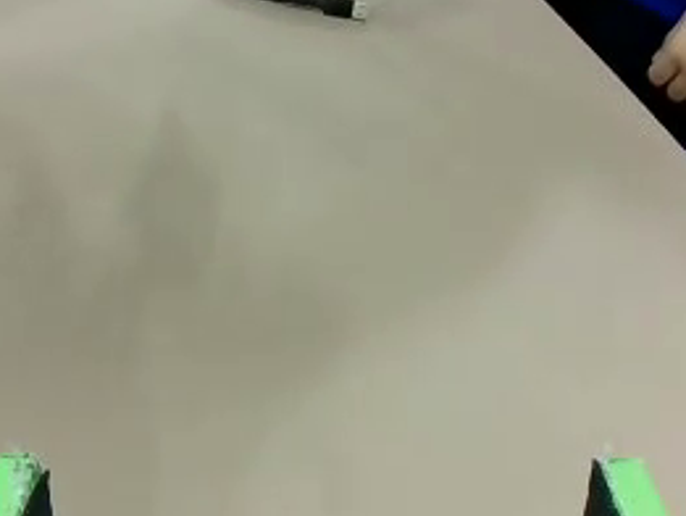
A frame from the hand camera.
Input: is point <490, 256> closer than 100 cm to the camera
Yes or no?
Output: Yes
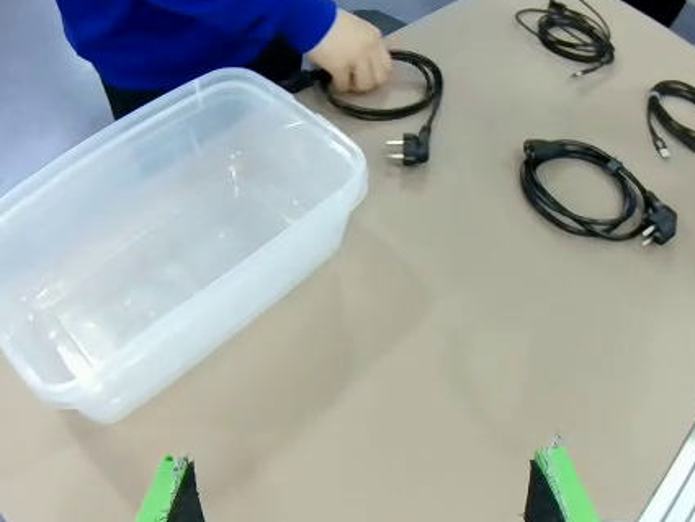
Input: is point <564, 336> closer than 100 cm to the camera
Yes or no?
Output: Yes
